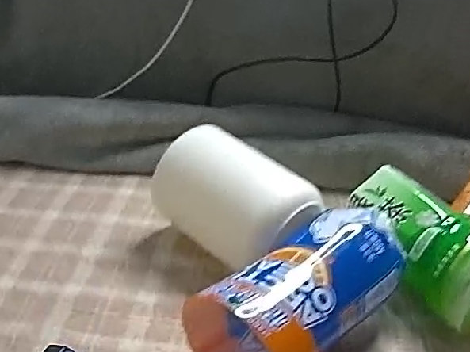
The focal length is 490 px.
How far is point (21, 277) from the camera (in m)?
0.28
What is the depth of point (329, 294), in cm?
23.1
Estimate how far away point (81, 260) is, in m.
0.30
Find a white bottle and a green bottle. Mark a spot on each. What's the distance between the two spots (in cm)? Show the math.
White bottle: at (229, 197), depth: about 27.9 cm
Green bottle: at (463, 269), depth: about 26.0 cm
Gap in the image plane: about 13.7 cm
Depth gap = 27.9 - 26.0 = 1.9 cm
Distance = sqrt(gap in the image plane^2 + depth gap^2) = sqrt(13.7^2 + 1.9^2) = 13.8 cm
